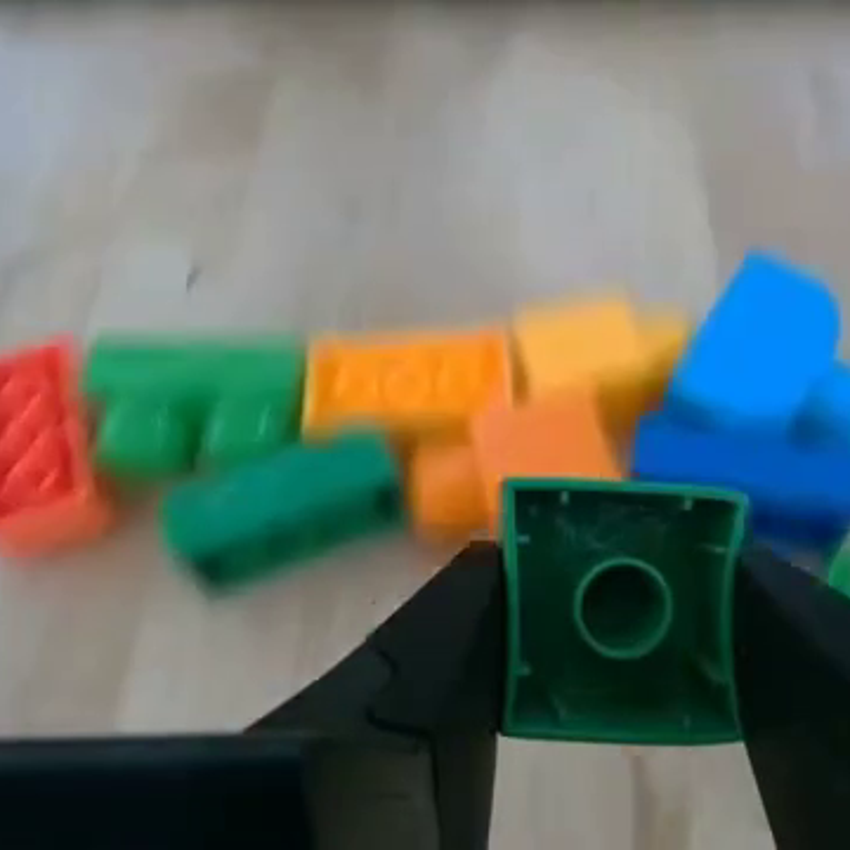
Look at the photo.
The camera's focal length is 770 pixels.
the curved blue brick at 759,355 width, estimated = 1.5 inches
the small green brick at 192,397 camera range = 8.9 inches
